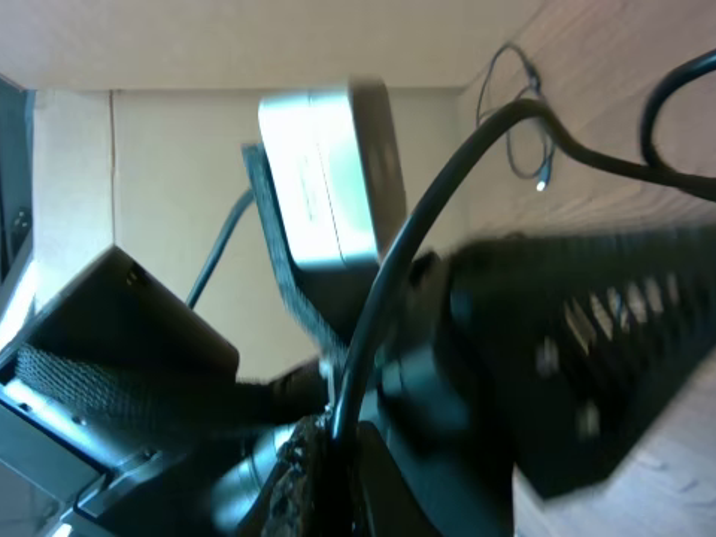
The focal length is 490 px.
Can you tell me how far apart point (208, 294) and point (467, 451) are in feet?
2.710

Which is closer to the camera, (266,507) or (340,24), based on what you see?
(266,507)

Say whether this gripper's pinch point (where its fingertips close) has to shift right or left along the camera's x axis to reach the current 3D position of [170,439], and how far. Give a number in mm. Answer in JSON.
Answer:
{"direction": "left", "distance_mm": 53}

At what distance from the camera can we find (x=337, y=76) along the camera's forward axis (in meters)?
0.794

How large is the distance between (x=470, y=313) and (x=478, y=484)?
40mm

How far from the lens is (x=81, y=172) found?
0.866 meters

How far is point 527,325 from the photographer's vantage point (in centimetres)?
11.9

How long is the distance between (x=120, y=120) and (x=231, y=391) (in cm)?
88.1

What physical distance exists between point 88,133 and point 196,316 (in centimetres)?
87.4

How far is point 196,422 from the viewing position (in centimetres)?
14.4

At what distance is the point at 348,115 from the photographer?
0.357ft

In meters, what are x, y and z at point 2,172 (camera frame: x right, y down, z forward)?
(-1.902, -0.515, 2.528)

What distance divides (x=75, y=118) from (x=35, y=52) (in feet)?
0.802

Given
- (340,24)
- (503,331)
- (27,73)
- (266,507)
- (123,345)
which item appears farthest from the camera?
(27,73)

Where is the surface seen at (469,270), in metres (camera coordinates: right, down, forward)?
(0.032, 0.001, 0.141)

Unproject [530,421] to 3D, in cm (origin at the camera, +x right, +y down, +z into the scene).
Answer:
(4.4, 3.9, 12.4)

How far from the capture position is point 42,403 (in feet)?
0.450

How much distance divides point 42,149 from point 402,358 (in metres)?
0.979

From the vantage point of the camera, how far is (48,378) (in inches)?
5.19

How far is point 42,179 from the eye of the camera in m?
0.858

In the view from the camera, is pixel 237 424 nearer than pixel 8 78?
Yes

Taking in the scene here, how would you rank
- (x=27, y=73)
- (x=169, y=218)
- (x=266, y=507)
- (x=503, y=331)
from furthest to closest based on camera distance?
1. (x=169, y=218)
2. (x=27, y=73)
3. (x=503, y=331)
4. (x=266, y=507)

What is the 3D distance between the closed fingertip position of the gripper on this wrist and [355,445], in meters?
0.016

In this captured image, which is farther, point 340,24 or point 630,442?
point 340,24

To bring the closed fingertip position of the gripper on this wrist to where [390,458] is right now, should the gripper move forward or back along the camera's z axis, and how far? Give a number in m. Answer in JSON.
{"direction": "back", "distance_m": 0.021}

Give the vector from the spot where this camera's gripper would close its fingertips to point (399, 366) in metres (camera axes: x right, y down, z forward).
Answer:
(0.011, -0.012, 0.014)

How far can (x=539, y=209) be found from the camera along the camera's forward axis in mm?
680
